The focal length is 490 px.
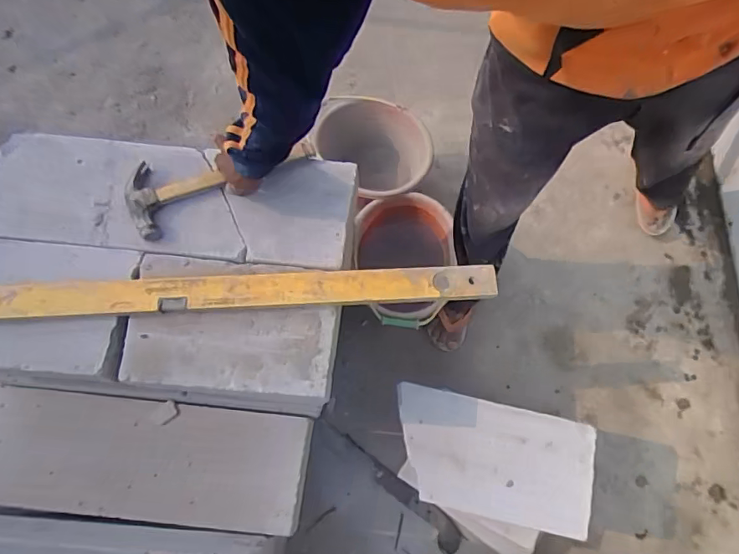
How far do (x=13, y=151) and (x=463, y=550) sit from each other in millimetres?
1167

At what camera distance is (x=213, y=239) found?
81.2cm

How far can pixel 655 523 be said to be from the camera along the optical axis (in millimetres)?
1064

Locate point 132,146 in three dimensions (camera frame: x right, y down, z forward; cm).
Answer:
(-40.9, -22.6, 87.6)

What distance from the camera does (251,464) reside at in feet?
2.942

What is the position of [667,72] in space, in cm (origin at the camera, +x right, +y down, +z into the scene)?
(32.1, -22.0, 50.5)

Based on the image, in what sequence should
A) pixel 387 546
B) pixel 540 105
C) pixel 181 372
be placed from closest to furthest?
pixel 540 105 → pixel 181 372 → pixel 387 546

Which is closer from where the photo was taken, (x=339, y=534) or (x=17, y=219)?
(x=17, y=219)

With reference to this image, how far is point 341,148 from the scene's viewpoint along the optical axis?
1.347 m

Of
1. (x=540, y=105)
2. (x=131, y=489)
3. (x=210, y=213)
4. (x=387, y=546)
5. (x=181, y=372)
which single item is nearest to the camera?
(x=540, y=105)

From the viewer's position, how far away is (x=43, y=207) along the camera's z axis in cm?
82.6

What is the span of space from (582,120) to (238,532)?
0.844 meters

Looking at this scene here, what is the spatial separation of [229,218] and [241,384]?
0.276 metres

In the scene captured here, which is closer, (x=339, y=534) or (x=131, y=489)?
(x=131, y=489)

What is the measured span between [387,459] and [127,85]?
4.478 ft

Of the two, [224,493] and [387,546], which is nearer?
[224,493]

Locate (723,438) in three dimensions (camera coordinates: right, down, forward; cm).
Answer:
(85.2, 38.8, 112.0)

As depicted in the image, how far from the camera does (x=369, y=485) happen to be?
3.684ft

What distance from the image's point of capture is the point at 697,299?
124.3 cm

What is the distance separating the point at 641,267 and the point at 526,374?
0.456m

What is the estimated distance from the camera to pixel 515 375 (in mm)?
1190

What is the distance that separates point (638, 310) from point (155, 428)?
3.830 ft

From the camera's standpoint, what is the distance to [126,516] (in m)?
0.909
